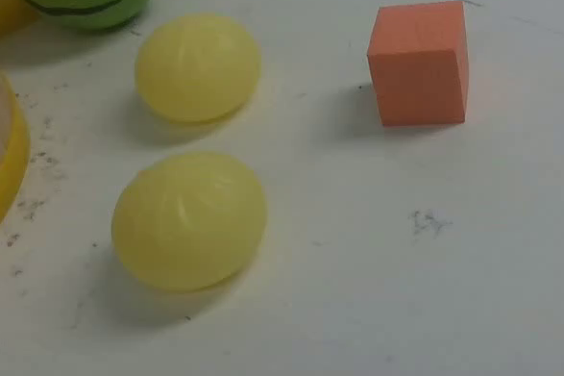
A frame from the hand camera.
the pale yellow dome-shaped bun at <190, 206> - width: 2.1 in
